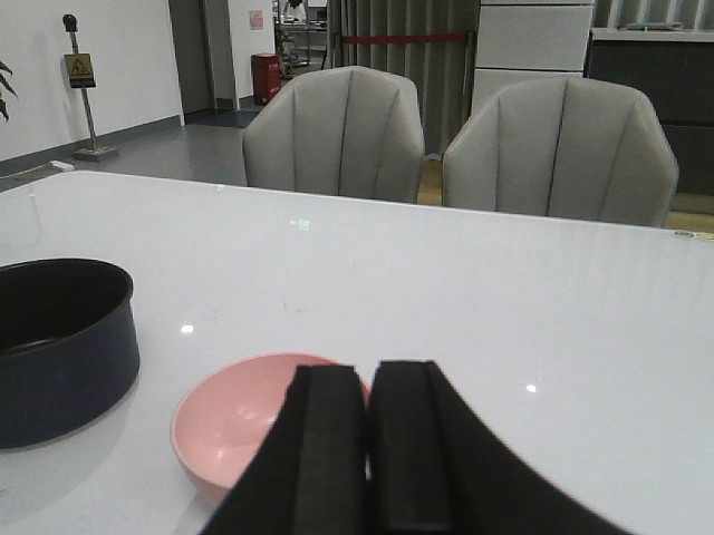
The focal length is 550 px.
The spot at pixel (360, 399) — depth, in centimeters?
10.1 cm.
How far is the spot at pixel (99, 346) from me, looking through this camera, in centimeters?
42.0 cm.
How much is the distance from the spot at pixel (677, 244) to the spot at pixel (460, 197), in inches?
21.1 in.
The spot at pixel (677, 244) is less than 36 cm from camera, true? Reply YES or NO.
NO.
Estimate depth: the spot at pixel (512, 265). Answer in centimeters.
70.8 cm.
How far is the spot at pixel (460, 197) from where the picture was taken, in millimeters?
1245 mm.
